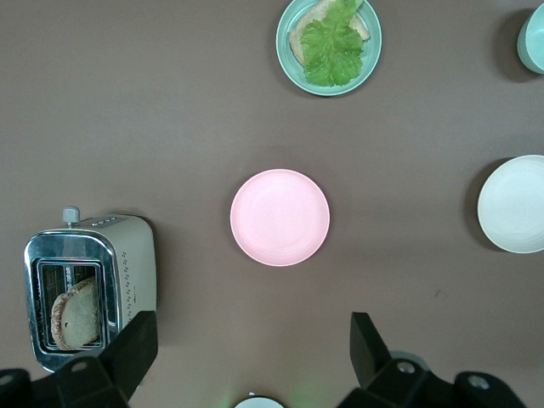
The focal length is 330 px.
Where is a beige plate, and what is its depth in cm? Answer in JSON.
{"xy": [512, 205], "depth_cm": 64.8}
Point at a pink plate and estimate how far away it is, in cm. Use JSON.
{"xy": [280, 217], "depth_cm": 67.4}
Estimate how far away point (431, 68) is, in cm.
63.2
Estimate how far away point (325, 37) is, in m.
0.59
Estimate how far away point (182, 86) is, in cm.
64.5
